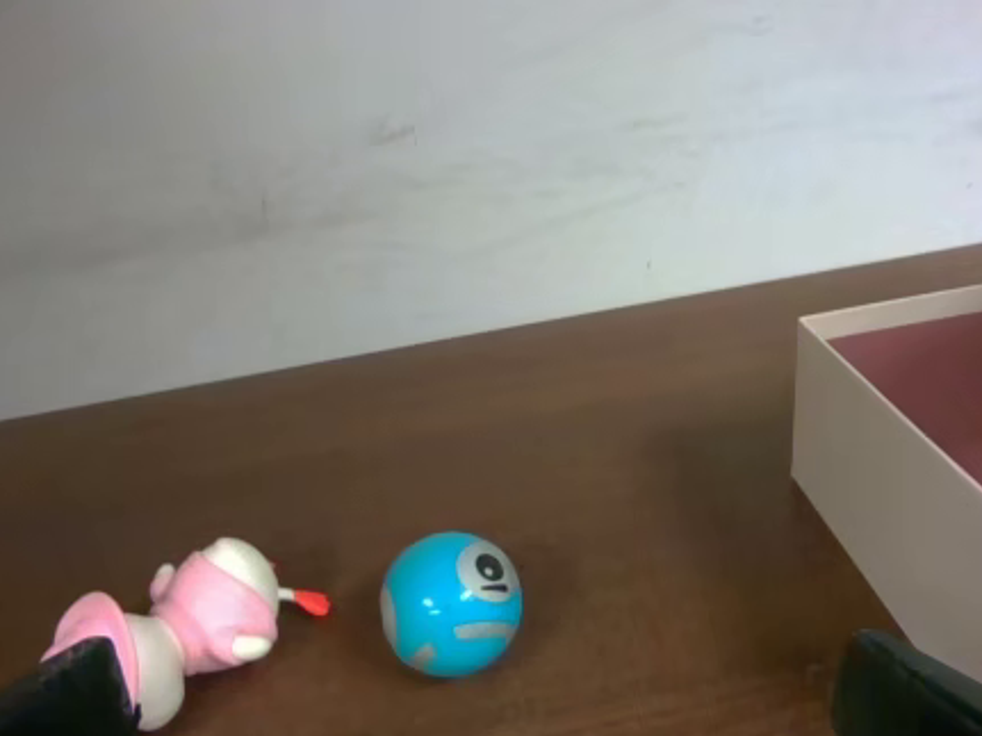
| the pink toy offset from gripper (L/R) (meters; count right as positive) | -0.12 |
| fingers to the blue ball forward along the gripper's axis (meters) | 0.16 |
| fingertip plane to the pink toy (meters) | 0.17 |
